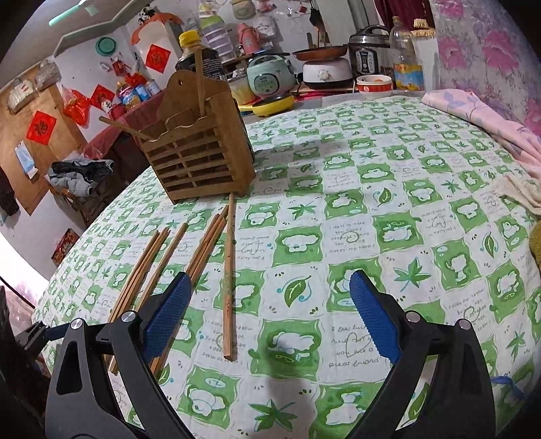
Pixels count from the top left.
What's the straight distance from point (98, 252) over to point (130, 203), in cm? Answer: My estimate is 15.7 centimetres.
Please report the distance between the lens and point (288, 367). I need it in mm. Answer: Roughly 108 millimetres.
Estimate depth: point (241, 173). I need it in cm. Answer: Looks like 27.7 centimetres.
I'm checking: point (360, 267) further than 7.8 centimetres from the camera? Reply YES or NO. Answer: YES
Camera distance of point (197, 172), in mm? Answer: Roughly 281 millimetres.
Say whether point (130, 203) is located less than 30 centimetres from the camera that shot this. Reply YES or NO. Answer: NO
